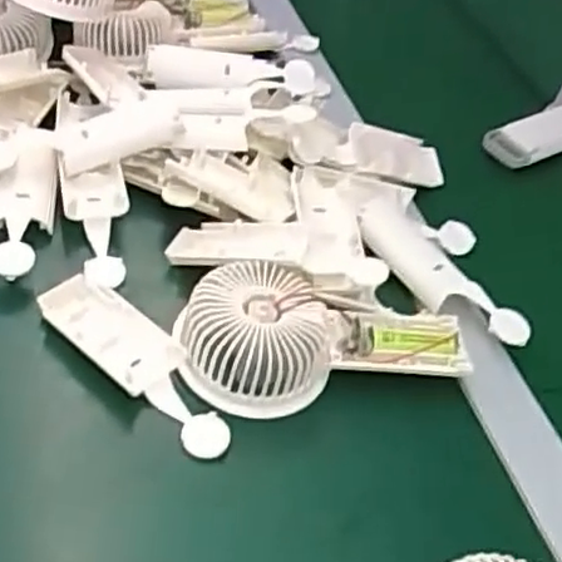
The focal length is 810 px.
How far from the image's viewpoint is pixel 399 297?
531mm

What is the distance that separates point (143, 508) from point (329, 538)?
0.311 feet

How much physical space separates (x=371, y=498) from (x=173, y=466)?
0.102m

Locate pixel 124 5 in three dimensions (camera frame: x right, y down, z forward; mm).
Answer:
(-135, -237, 673)

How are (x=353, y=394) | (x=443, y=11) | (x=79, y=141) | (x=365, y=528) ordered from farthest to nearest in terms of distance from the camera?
(x=443, y=11), (x=79, y=141), (x=353, y=394), (x=365, y=528)

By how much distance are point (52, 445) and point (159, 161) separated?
21.4cm

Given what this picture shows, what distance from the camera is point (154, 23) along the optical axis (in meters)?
0.669

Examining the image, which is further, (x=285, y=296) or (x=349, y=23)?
(x=349, y=23)

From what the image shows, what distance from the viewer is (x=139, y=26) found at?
2.129ft

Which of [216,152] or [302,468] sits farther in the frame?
[216,152]

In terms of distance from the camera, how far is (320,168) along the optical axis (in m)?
0.577

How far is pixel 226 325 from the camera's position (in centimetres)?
45.3

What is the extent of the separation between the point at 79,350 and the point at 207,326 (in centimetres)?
7.2

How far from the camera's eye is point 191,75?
2.094 ft

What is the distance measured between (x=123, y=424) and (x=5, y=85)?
30.0cm

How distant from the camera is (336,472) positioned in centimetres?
42.7

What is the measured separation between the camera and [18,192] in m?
0.524

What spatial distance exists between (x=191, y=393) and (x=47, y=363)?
0.085 m

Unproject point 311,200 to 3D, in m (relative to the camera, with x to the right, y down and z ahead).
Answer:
(0.021, -0.056, 0.553)

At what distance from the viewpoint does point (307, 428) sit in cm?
44.3

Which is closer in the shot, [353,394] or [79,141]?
[353,394]

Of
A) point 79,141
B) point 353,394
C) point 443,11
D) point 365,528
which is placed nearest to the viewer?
point 365,528

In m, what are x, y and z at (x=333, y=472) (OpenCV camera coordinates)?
(0.026, 0.095, 0.427)
